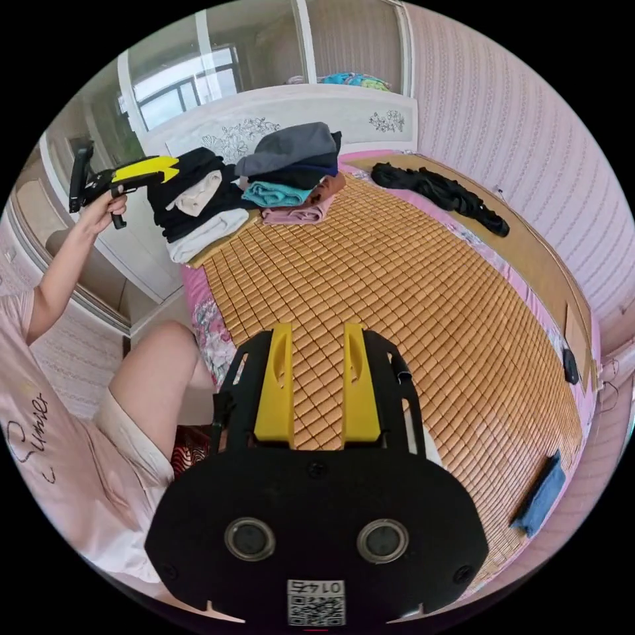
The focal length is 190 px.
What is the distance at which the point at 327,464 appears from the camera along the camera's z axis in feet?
0.150

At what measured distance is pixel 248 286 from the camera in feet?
1.577

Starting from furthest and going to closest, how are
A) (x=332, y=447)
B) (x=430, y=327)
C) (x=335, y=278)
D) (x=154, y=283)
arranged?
(x=154, y=283) → (x=335, y=278) → (x=430, y=327) → (x=332, y=447)

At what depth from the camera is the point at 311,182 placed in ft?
1.530

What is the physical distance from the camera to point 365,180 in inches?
29.12

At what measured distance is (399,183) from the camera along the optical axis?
67.7cm

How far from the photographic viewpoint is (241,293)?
47.1 cm

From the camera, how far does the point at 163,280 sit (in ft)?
3.333

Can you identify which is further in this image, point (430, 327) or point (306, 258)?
point (306, 258)

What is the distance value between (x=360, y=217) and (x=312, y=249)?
236mm

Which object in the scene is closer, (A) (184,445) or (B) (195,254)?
(A) (184,445)

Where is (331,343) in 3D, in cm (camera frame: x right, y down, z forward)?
(2.9, 3.9, 39.3)

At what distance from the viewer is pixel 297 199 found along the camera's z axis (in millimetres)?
496

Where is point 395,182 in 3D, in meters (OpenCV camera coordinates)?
(0.363, -0.669, 0.679)

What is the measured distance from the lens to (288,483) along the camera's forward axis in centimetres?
4.0

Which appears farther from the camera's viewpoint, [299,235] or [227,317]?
[299,235]

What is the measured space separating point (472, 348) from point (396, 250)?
0.348m

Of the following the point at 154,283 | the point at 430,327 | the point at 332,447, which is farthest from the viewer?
the point at 154,283

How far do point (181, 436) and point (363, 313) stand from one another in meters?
0.595

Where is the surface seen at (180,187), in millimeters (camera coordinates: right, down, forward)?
(-413, -411, 370)

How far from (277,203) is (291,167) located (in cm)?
12.5

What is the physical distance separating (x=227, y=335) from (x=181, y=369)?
0.462 ft

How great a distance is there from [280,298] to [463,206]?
0.906m
